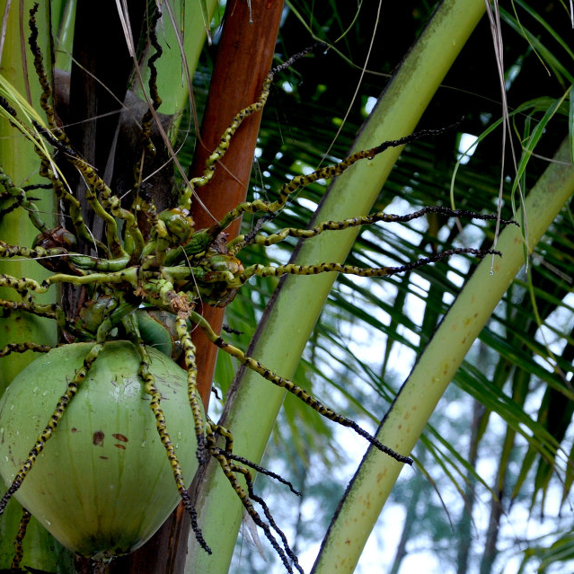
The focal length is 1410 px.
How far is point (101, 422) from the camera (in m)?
1.378
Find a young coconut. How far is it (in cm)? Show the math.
Pixel: (98, 445)
Endpoints: (90, 343), (107, 559)
Size in pixels = √((107 - 90)² + (559 - 343)²) = 217 px
Physical size ≈ 21.5 cm
Depth = focal length · physical size / size in pixels = 1410 · 21.5 / 217 = 139.7 cm
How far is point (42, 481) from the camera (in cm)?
141.1
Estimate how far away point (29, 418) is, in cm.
140.5
